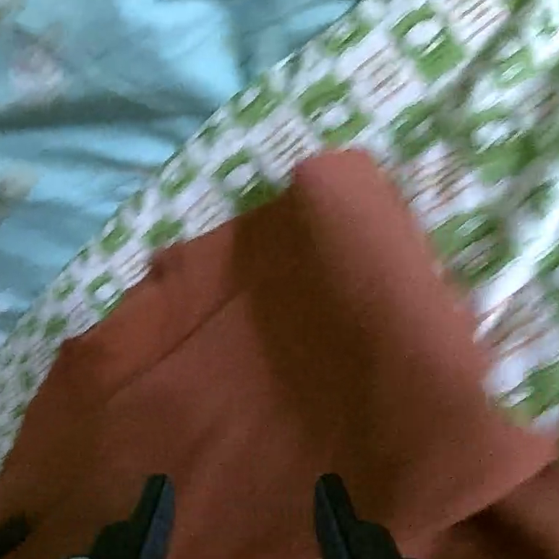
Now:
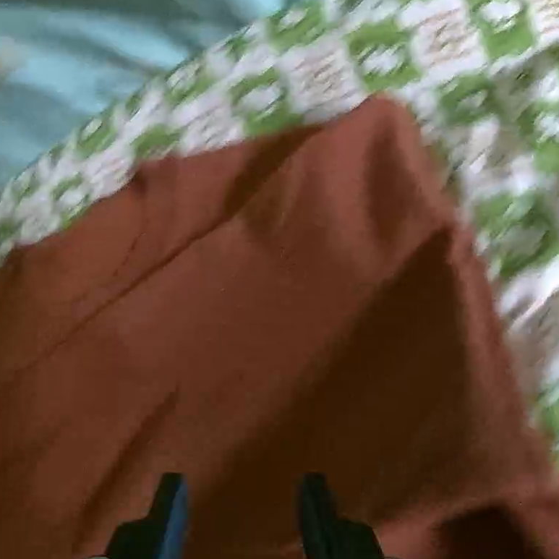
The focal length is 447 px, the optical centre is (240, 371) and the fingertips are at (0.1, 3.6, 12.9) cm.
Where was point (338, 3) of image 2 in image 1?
[283, 72]
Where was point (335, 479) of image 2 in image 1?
[350, 485]
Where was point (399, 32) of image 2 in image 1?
[340, 84]
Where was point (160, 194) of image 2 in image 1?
[176, 278]
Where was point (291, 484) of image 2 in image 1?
[308, 493]
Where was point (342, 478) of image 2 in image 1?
[356, 492]
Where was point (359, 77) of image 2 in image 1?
[317, 137]
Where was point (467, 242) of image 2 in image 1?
[427, 270]
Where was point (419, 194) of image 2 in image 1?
[384, 233]
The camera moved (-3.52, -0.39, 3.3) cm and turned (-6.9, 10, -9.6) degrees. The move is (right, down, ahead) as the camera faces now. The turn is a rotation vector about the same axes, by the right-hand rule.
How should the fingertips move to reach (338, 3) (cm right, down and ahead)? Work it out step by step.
In image 1: (283, 72)
Lens distortion: too large to triangulate
Estimated depth ≈ 19.4 cm
Right of the camera ≈ 5.8 cm
Down from the camera ≈ -21.9 cm
From the fingertips = (right, down, depth) − fingertips = (5.8, -21.9, 19.4) − (0.1, 3.6, 12.9) = (5.7, -25.5, 6.5) cm
Between the fingers? no
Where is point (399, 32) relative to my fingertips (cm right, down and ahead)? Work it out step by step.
In image 1: (340, 84)
Lens distortion: too large to triangulate
Estimated depth ≈ 18.7 cm
Right of the camera ≈ 9.0 cm
Down from the camera ≈ -19.3 cm
From the fingertips = (right, down, depth) − fingertips = (9.0, -19.3, 18.7) − (0.1, 3.6, 12.9) = (8.9, -22.9, 5.8) cm
Between the fingers? no
